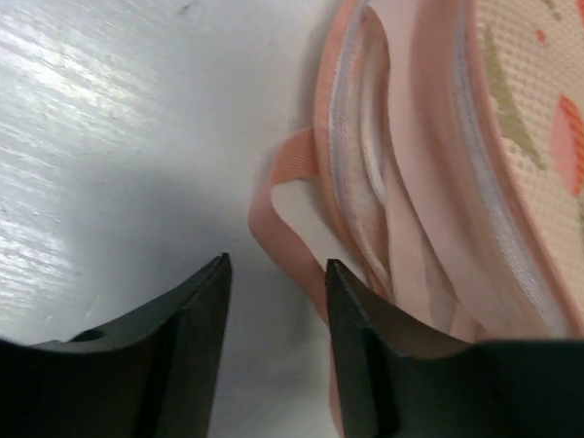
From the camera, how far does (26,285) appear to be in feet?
0.411

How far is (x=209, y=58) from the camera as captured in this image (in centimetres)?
14.1

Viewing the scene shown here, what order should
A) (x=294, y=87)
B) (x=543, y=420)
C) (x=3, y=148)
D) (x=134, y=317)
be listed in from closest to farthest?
(x=543, y=420)
(x=134, y=317)
(x=3, y=148)
(x=294, y=87)

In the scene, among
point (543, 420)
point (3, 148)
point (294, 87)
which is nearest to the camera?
point (543, 420)

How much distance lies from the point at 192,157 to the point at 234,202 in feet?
0.079

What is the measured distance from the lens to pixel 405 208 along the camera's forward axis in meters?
0.137

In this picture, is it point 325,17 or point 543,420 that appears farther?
point 325,17

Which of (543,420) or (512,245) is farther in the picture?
(512,245)

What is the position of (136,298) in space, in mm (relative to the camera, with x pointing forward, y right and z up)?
(141, -58, -30)

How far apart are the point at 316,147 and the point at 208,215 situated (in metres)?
0.049

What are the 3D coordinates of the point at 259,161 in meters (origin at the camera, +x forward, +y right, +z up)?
(0.155, -0.013, 0.023)

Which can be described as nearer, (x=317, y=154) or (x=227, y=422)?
(x=317, y=154)

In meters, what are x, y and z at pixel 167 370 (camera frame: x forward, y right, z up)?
(0.079, -0.026, -0.031)

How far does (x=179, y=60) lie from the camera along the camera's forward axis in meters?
0.136

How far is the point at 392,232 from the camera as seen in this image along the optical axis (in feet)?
0.458

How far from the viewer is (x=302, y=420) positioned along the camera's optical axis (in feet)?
0.598

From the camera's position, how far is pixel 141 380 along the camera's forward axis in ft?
0.214

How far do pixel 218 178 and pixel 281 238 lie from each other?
35mm

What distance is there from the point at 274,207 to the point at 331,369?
0.088 metres

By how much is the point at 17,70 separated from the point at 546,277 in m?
0.166

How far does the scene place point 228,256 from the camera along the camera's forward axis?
0.147m

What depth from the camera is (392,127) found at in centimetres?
13.1
